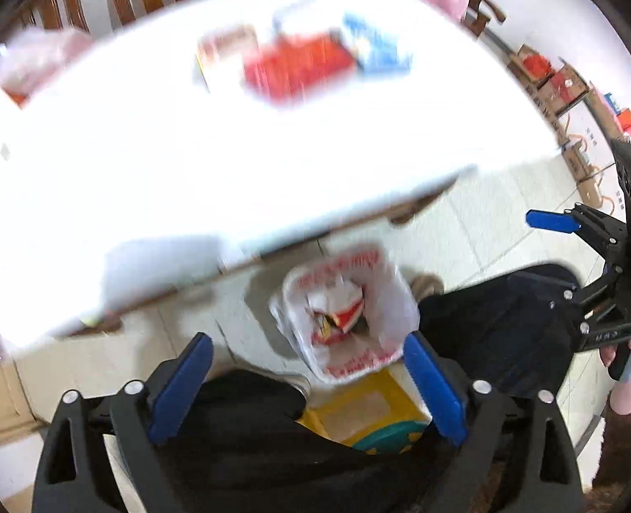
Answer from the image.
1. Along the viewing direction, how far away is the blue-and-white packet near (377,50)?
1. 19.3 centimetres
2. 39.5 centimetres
1
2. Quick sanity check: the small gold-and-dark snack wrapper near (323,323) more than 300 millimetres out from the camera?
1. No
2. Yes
2
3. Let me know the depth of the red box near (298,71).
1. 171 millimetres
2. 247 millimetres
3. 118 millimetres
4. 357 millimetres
1
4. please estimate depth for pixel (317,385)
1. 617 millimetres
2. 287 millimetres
1
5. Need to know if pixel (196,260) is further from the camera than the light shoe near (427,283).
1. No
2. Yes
1
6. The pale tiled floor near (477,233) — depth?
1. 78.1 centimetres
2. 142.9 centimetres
1
